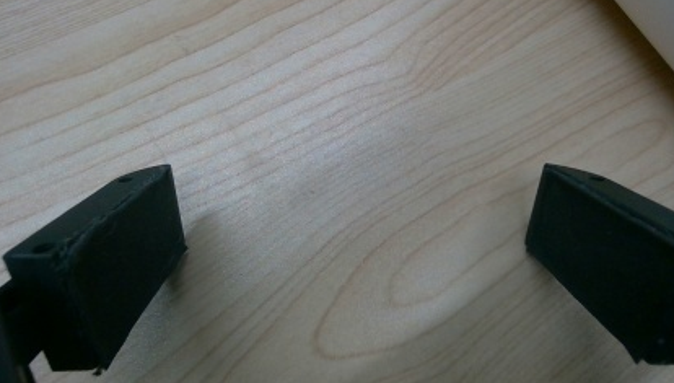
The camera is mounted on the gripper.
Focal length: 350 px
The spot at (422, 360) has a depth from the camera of 8.9 centimetres.
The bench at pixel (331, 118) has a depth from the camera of 11.4 centimetres.
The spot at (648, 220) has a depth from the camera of 6.1 centimetres.
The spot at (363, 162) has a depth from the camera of 10.9 centimetres.
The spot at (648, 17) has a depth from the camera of 11.9 centimetres.
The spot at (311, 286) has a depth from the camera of 9.5 centimetres.
